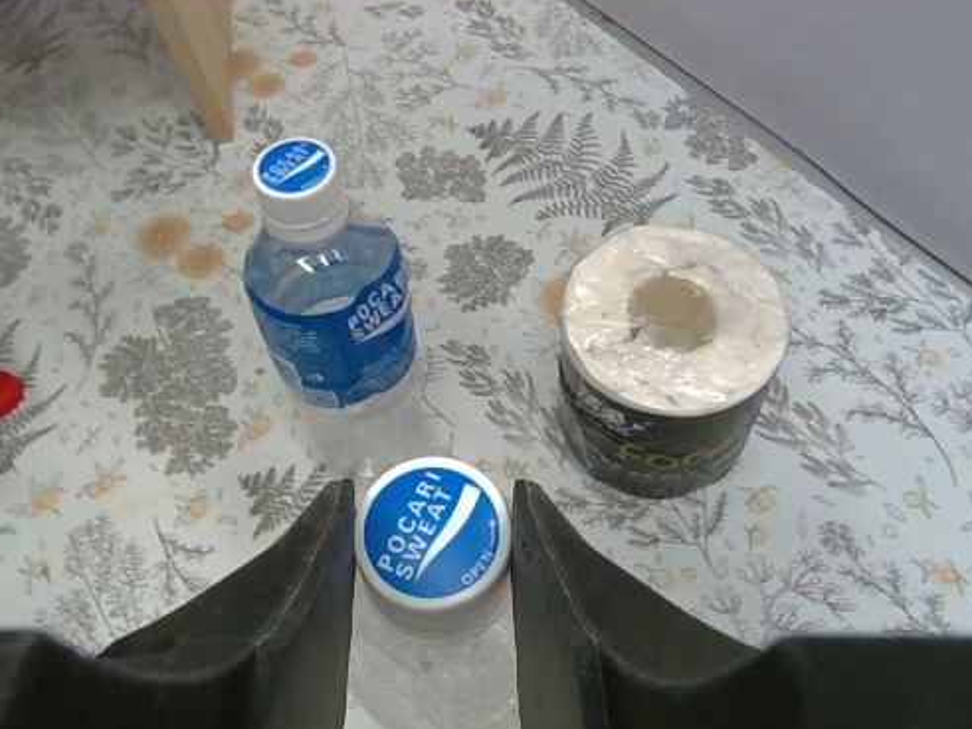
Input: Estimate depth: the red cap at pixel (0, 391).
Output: about 18.9 in
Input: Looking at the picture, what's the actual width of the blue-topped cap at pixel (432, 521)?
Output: about 0.8 in
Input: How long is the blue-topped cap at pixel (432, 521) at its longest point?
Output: about 1.2 in
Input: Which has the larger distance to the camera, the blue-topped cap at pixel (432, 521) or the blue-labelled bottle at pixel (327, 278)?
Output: the blue-labelled bottle
